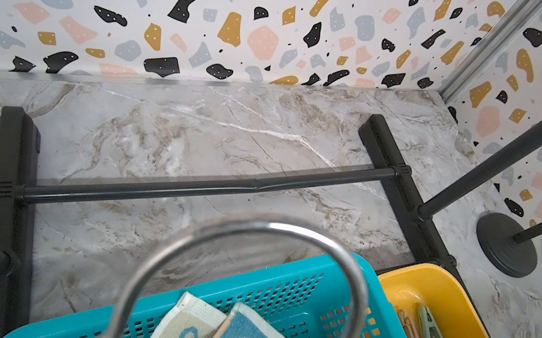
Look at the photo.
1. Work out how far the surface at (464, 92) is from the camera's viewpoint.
The surface at (464, 92) sits 754 mm from the camera.
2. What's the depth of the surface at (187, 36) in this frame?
Along the camera's viewing axis, the surface at (187, 36) is 502 mm out.
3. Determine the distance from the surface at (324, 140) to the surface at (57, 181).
The Euclidean distance from the surface at (324, 140) to the surface at (57, 181) measures 420 mm.
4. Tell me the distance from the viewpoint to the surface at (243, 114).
Relative to the camera, the surface at (243, 114) sits at a depth of 555 mm.
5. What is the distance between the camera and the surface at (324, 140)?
The distance from the camera to the surface at (324, 140) is 582 mm.
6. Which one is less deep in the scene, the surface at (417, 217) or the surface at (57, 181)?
In the comparison between the surface at (417, 217) and the surface at (57, 181), the closer to the camera is the surface at (57, 181).
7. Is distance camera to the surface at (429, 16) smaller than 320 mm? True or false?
False.
